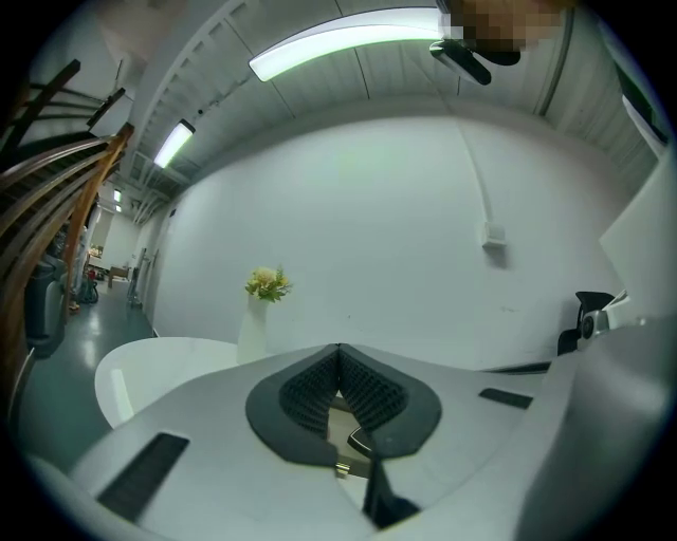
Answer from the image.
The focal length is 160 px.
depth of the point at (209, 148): 1535 mm
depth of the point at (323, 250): 689 mm
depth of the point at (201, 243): 1125 mm
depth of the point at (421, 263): 543 mm
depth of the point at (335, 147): 849 mm
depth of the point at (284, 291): 528 mm
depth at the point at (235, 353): 486 mm
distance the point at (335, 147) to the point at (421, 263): 858 mm
